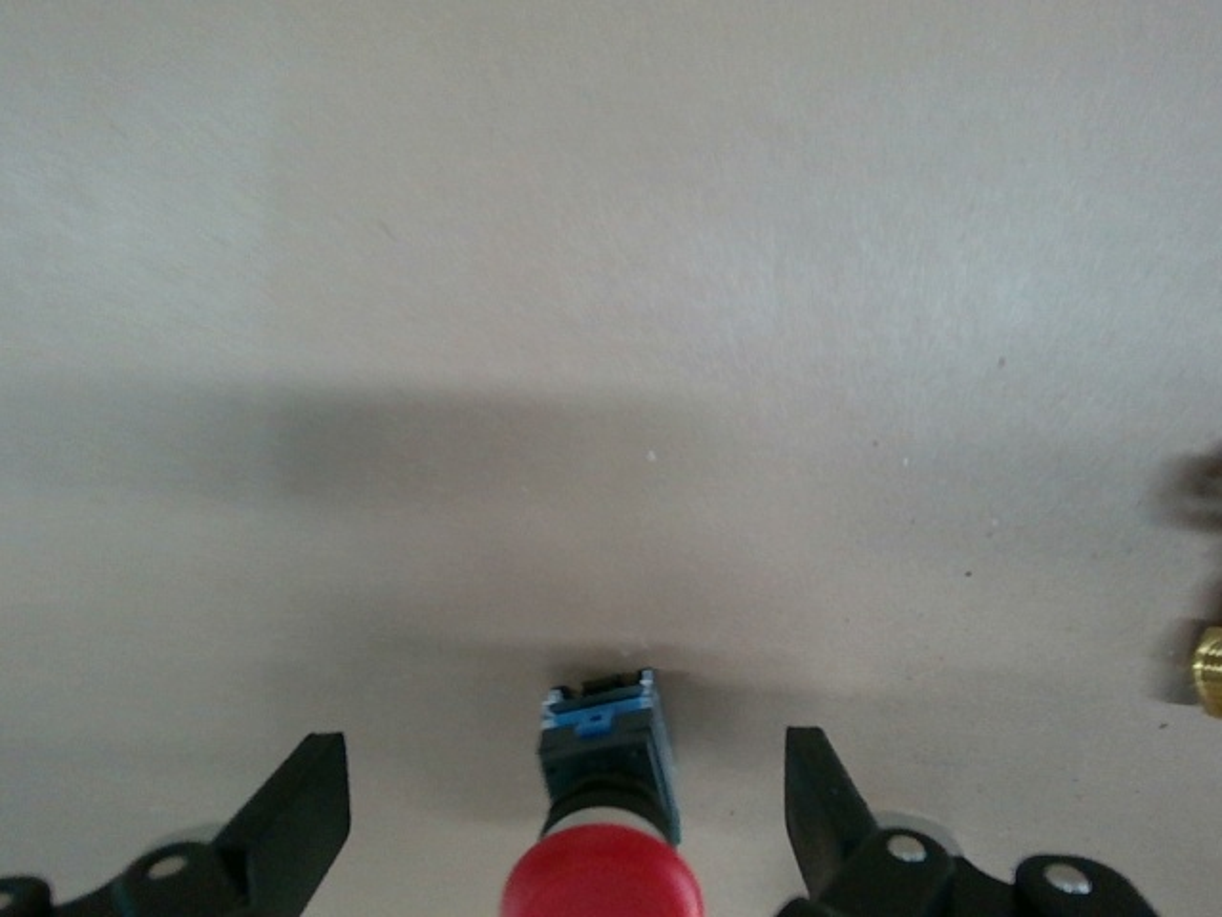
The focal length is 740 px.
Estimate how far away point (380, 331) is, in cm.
19.3
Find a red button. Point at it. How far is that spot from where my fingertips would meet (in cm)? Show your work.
Where the fingertips would meet: at (570, 746), depth ≈ 16.4 cm
Red button: at (592, 870), depth ≈ 13.2 cm
Ahead = object depth − fingertip depth = 13.2 − 16.4 = -3.2 cm
Right of the fingertips ≈ 0.6 cm
Down from the fingertips ≈ 1.0 cm
Straight-line distance = √(ahead² + right² + down²) = √((-3.2)² + 0.6² + 1.0²) = 3.4 cm
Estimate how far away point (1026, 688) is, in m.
0.20
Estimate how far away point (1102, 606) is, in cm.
19.9
